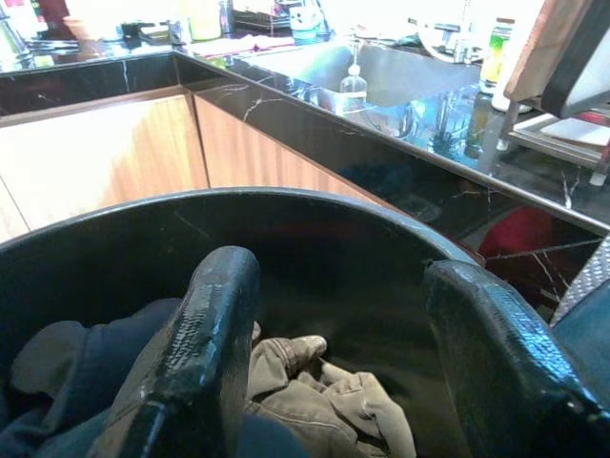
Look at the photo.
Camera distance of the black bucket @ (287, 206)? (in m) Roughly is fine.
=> 0.27 m.
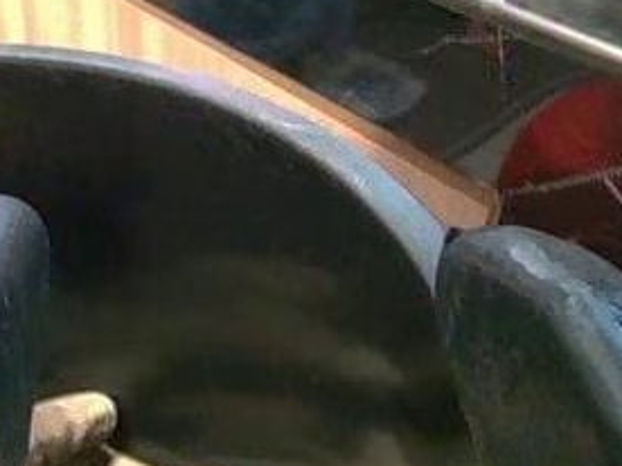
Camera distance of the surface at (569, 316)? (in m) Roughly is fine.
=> 0.08 m.
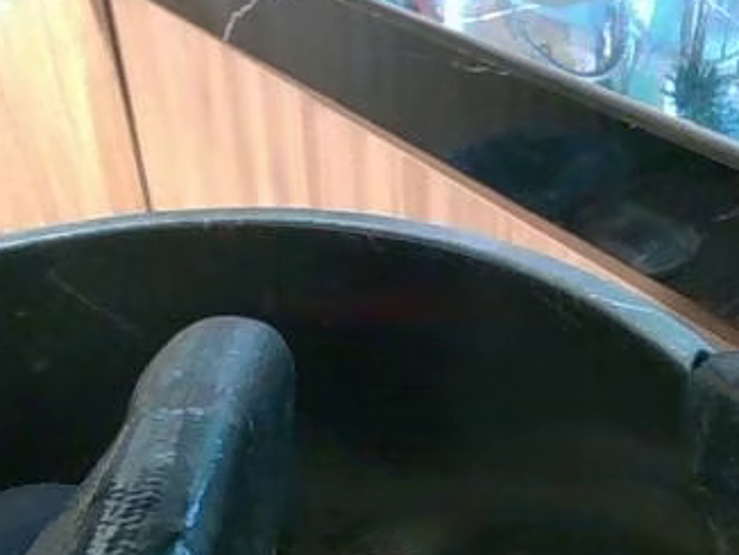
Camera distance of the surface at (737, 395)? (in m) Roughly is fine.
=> 0.09 m.
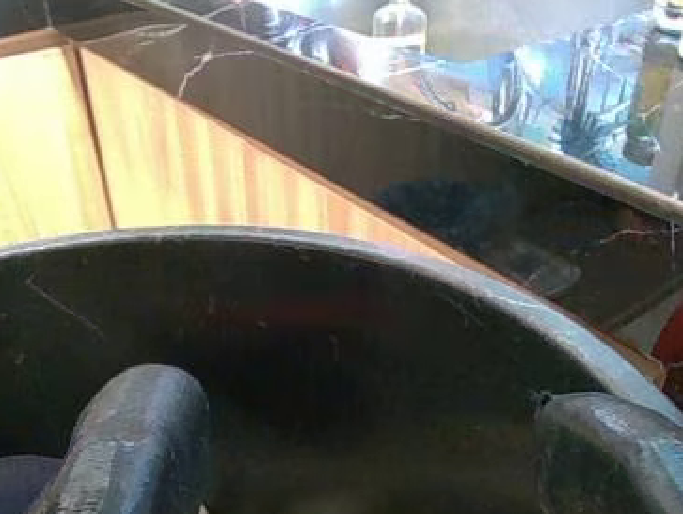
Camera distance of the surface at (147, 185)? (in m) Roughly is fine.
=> 1.08 m.
